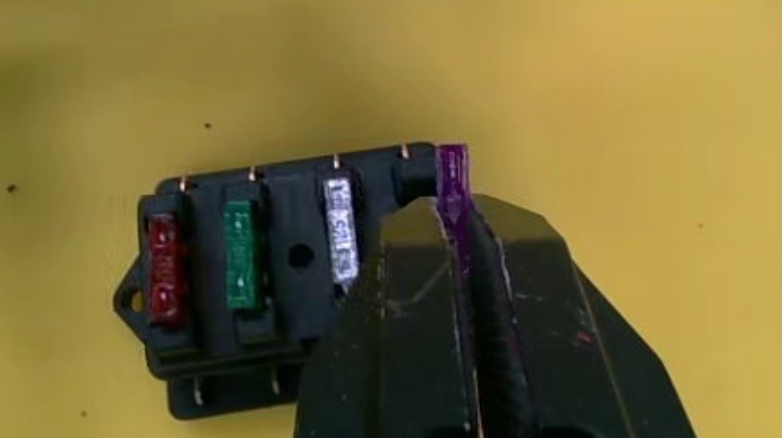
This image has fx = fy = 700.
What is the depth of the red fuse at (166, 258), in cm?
14.2
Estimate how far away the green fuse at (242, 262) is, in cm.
14.1
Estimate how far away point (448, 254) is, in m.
0.077
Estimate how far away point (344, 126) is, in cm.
17.7
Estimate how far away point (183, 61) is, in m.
0.179
